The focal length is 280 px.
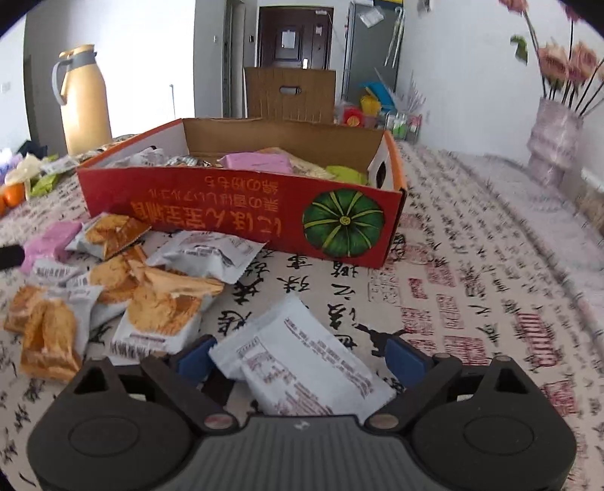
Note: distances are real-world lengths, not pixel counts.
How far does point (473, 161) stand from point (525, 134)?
0.396 meters

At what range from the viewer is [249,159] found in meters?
0.251

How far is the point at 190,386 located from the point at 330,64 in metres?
4.736

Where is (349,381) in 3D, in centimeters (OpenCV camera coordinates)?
(2.1, 4.8, 11.7)

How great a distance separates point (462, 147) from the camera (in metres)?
1.076

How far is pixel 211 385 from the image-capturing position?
13.5 centimetres

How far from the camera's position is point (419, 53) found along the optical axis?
1537 millimetres

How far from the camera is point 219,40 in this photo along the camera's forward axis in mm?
2294

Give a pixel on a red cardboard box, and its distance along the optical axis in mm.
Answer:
[242,211], 207 mm

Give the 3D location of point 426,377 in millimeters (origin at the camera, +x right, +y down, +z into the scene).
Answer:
(36, 31, 74)

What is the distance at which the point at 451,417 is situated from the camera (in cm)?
5.3

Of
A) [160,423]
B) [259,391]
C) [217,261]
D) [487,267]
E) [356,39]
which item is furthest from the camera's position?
[356,39]

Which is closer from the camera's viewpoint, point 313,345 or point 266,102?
point 313,345

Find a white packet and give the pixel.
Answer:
[302,362]

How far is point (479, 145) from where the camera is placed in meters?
0.925

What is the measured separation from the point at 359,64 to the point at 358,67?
3.9cm

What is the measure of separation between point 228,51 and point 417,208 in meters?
3.726

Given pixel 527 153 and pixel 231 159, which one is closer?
pixel 231 159

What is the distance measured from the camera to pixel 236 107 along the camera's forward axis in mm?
3297
